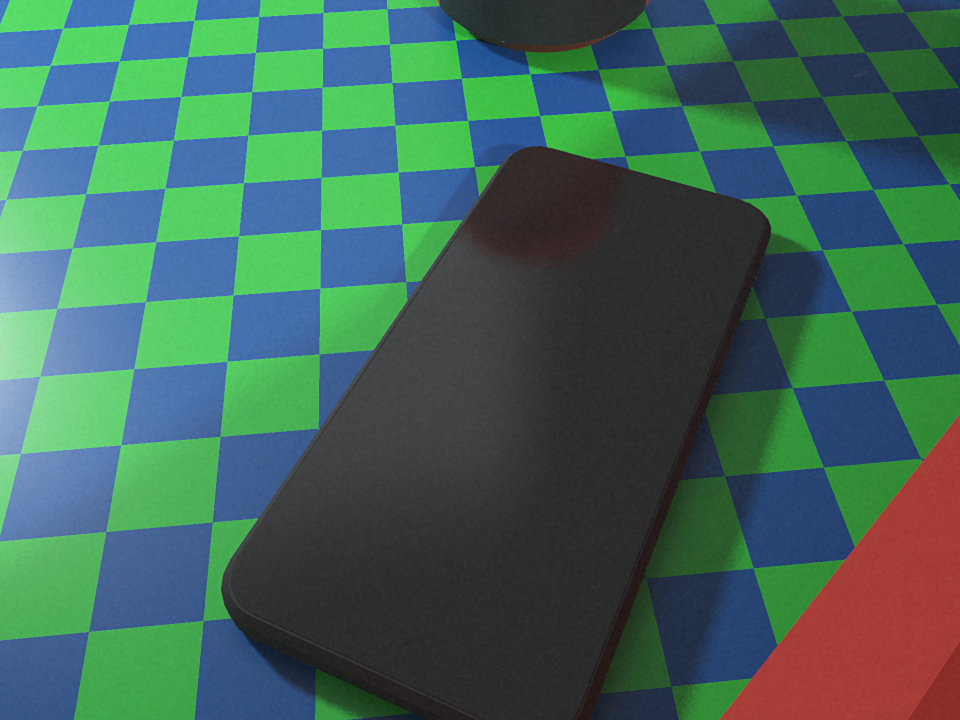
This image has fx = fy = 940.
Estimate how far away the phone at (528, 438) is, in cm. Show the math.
True size ≈ 6.8 cm
Edges: (357, 375), (674, 493)
Size in pixels = √((674 - 357)² + (493 - 375)²) = 338 px
Depth = focal length × true size / size in pixels = 940 × 6.8 / 338 = 18.9 cm
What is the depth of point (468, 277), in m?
0.21
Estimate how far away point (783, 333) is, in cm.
21.2
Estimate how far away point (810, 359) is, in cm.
20.7
